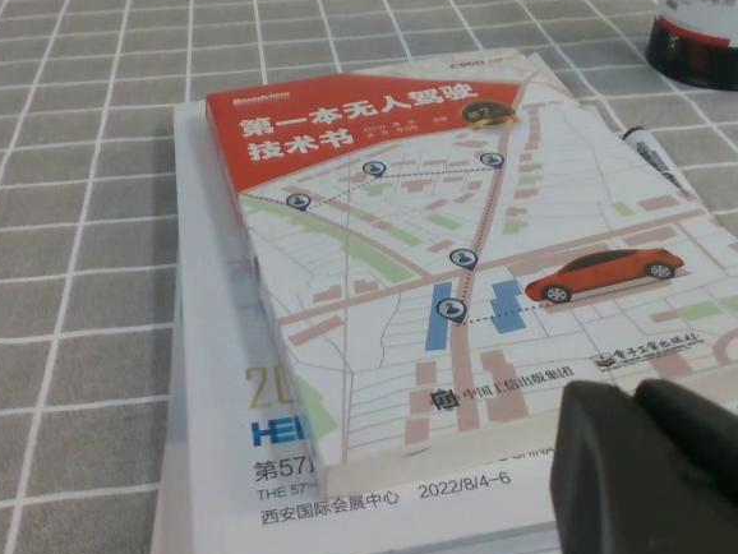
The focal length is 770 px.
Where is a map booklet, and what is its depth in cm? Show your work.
Pixel: (466, 249)
Edges: (265, 301), (678, 190)
Size in pixels = √((678 − 265)² + (301 − 190)²) = 428 px
Physical size ≈ 17.4 cm
Depth = focal length × physical size / size in pixels = 770 × 17.4 / 428 = 31.3 cm
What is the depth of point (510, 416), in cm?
23.2
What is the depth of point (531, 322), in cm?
26.2
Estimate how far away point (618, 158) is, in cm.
33.6
